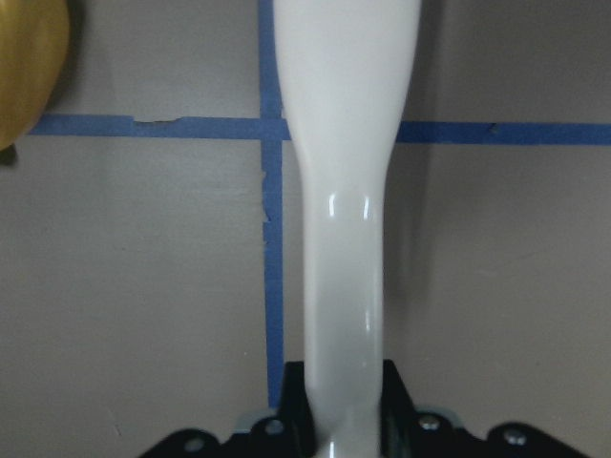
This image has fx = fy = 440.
Measured from the camera, the spot at (177, 62) is 19.1 cm away.
In the real scene, the spot at (177, 62) and the spot at (386, 437) are separated by 16.8 cm, point to point.
The straight-line distance between the spot at (136, 273) and the spot at (555, 402) is 25.1 cm.
Between the spot at (462, 441) and the spot at (555, 402), the one lying at greater depth is the spot at (555, 402).
The spot at (371, 419) appears at a camera distance of 13.2 cm.
